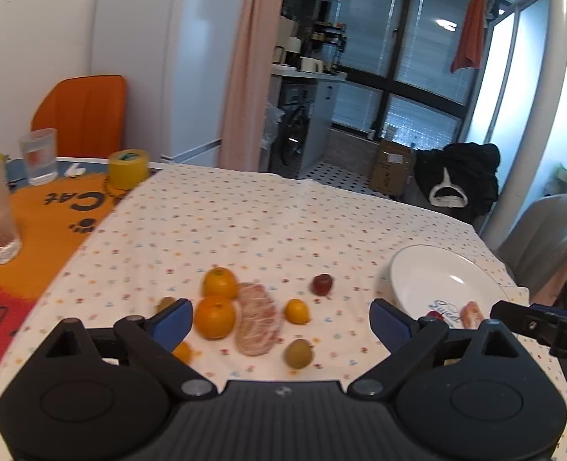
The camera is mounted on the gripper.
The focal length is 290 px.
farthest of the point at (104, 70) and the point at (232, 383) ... the point at (104, 70)
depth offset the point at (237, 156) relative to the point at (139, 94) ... 0.4 m
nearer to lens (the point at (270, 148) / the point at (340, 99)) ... the point at (270, 148)
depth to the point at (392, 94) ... 2.5 m
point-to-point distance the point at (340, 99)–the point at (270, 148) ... 1.5 m
